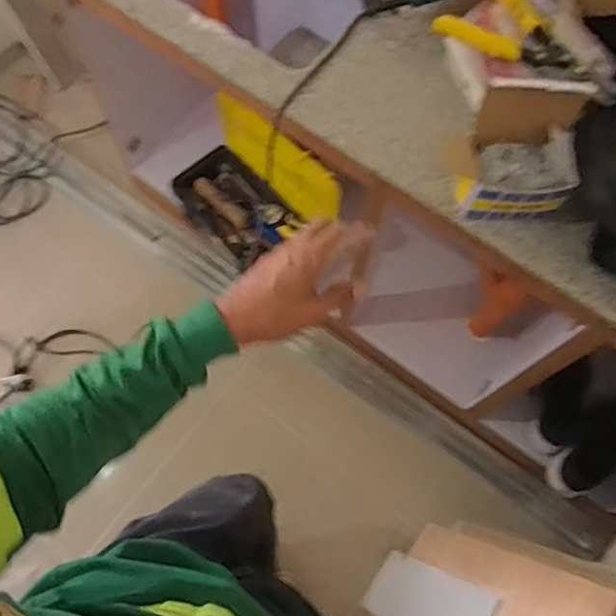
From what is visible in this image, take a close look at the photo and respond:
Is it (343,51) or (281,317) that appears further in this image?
(343,51)

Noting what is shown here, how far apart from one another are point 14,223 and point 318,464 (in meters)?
1.165

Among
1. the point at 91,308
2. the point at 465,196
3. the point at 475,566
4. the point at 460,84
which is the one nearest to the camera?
the point at 465,196

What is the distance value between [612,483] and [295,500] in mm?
762

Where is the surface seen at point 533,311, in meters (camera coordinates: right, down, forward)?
(0.544, 0.010, 1.379)

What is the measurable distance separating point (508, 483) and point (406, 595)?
0.394 meters

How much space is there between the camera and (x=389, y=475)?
1.496 metres

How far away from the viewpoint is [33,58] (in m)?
1.780

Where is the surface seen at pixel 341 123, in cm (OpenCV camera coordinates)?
(4.9, -27.0, 83.1)

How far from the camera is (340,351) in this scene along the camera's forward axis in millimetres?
1531

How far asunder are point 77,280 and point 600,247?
1.465m

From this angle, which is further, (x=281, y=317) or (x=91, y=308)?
(x=91, y=308)

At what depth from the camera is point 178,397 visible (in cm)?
50.1

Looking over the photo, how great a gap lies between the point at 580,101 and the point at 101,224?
60.85 inches

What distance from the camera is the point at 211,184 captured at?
1.484m

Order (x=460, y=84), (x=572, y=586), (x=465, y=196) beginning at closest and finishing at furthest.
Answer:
(x=465, y=196) → (x=460, y=84) → (x=572, y=586)

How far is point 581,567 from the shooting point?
101.6cm

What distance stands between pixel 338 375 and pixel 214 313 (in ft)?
3.523

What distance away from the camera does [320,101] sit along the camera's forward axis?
84.5 centimetres

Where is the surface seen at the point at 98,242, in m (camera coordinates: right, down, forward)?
(-0.671, -0.211, 1.771)

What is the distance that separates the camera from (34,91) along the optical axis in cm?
189.3

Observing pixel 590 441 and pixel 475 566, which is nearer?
pixel 475 566

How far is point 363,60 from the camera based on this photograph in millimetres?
877
